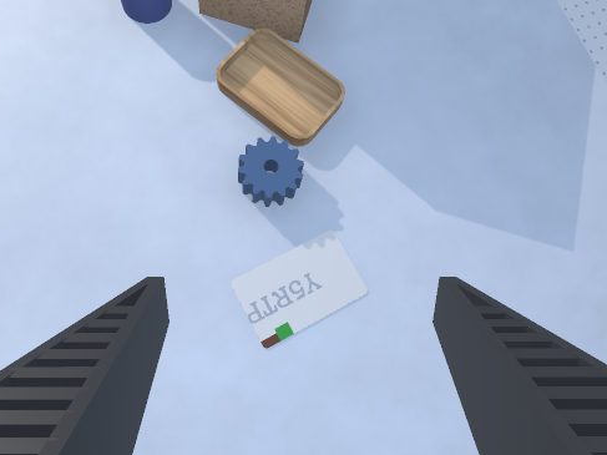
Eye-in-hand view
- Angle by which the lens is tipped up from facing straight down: 18°
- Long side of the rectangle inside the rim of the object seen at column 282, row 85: 86 mm
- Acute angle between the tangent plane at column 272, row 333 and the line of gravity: 90°
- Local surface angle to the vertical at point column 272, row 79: 90°
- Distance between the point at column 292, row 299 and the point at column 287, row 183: 83 mm
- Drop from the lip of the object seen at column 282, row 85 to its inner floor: 10 mm
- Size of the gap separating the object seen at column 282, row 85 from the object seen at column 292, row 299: 71 mm
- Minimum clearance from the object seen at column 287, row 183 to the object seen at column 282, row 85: 8 mm
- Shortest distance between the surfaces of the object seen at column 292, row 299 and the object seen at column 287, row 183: 34 mm
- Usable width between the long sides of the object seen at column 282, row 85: 58 mm
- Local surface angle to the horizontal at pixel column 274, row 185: 1°
